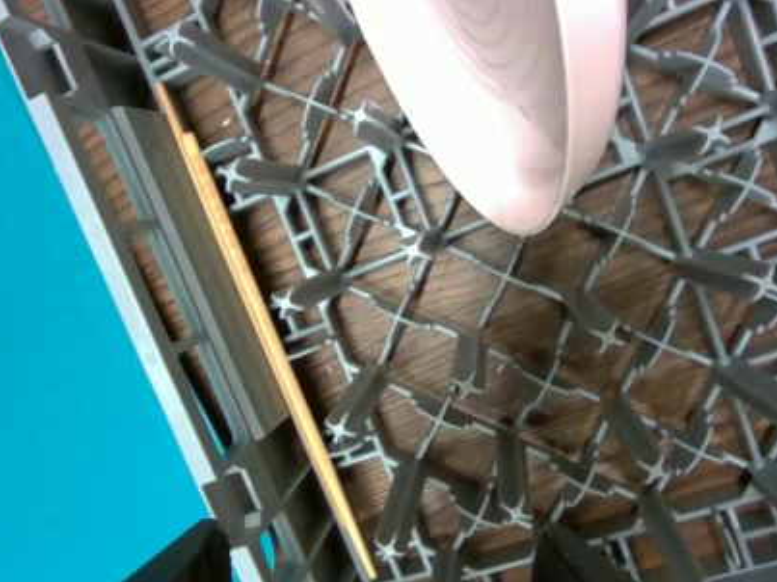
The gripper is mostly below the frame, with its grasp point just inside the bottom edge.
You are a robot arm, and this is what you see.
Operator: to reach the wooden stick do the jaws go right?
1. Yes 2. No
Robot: 2
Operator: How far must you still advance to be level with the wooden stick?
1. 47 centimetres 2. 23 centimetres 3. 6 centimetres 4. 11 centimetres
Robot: 2
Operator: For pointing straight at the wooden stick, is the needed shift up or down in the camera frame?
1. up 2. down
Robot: 1
